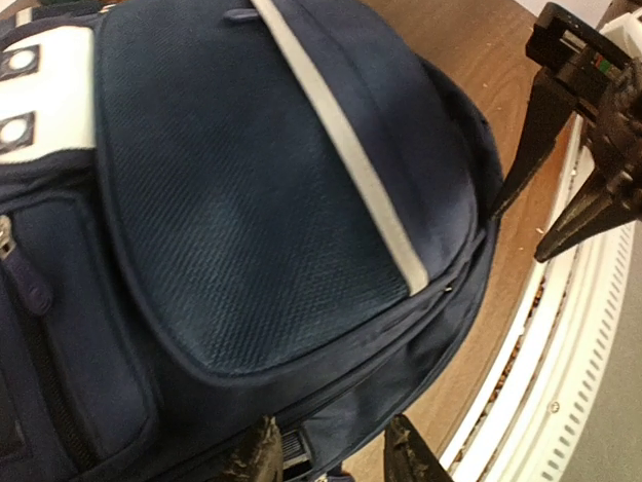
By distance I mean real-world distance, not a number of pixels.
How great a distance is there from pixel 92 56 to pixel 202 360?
0.525 feet

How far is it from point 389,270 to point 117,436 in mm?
122

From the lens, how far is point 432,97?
0.536 feet

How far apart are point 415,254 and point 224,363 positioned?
84 millimetres

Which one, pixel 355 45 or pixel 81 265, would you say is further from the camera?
pixel 355 45

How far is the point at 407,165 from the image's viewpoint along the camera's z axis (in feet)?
0.48

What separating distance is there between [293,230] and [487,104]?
0.29m

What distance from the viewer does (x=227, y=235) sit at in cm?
12.4

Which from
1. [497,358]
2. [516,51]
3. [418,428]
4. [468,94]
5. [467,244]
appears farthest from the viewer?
[516,51]

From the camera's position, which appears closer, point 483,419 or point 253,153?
point 253,153

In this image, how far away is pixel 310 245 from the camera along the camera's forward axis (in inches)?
5.09

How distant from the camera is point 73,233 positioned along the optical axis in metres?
0.11

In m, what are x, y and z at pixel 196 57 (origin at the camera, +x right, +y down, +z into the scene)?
(-0.060, -0.089, 0.144)

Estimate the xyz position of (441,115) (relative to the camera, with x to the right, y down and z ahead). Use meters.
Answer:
(0.061, -0.064, 0.161)

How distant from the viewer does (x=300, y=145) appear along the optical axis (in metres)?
0.14

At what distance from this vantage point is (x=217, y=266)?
0.393ft

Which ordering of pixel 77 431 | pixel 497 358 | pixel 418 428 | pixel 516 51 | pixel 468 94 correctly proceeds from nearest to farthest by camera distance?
pixel 77 431
pixel 418 428
pixel 497 358
pixel 468 94
pixel 516 51

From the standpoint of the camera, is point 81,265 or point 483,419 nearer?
point 81,265

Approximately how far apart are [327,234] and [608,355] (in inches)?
12.39

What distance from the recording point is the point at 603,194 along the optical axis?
0.371ft

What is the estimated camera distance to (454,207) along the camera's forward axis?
0.15 metres

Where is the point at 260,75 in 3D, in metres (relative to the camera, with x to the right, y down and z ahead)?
(-0.028, -0.077, 0.147)

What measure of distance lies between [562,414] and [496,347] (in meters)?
0.10
